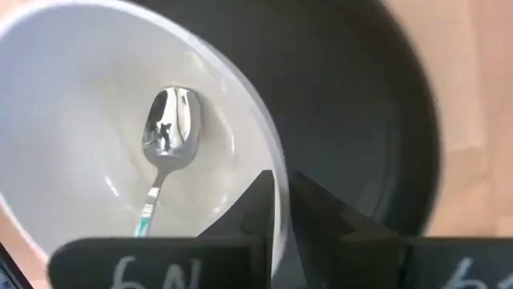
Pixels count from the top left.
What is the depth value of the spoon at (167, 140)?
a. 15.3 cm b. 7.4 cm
a.

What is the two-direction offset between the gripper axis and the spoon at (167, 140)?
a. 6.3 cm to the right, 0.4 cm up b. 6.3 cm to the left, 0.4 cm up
b.

